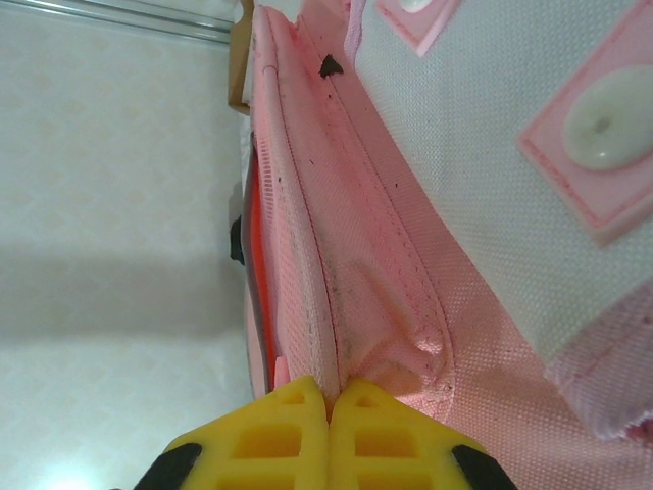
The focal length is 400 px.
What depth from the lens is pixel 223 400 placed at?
70.9 centimetres

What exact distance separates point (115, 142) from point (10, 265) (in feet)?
0.748

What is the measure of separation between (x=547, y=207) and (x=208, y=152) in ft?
2.188

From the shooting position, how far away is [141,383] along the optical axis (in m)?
0.640

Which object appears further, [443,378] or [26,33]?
[26,33]

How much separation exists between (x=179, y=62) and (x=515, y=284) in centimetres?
70.5

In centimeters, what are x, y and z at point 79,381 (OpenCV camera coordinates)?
(-37.0, 19.9, 59.5)

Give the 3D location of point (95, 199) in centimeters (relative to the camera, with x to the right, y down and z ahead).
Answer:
(-34.9, -7.4, 60.3)

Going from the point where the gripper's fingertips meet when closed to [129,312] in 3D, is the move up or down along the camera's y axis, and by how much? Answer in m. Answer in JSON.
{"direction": "down", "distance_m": 0.066}

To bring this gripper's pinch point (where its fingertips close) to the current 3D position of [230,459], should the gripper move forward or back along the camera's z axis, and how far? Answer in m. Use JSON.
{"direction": "back", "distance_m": 0.033}

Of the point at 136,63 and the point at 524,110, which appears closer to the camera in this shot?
the point at 524,110

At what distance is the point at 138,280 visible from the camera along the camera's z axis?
636 millimetres

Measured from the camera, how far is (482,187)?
0.109 metres

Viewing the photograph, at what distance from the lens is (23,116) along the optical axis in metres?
0.554

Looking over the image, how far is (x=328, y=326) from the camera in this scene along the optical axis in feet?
0.302

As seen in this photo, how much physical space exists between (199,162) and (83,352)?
347 mm

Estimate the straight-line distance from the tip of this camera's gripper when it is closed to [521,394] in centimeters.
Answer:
5.3

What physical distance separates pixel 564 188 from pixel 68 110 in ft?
2.232

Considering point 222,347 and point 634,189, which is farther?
point 222,347

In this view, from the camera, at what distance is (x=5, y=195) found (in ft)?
1.791

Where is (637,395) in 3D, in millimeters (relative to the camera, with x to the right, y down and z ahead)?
(61, 29, 78)

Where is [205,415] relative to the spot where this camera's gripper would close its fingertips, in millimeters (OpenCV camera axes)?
(-210, 255, 600)

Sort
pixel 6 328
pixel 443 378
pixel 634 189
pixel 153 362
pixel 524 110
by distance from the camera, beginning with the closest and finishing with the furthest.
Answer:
pixel 634 189, pixel 524 110, pixel 443 378, pixel 6 328, pixel 153 362

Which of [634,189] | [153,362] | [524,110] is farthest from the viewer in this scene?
[153,362]

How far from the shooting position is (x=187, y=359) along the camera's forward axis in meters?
0.676

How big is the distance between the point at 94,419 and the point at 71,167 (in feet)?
1.246

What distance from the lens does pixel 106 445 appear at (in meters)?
0.616
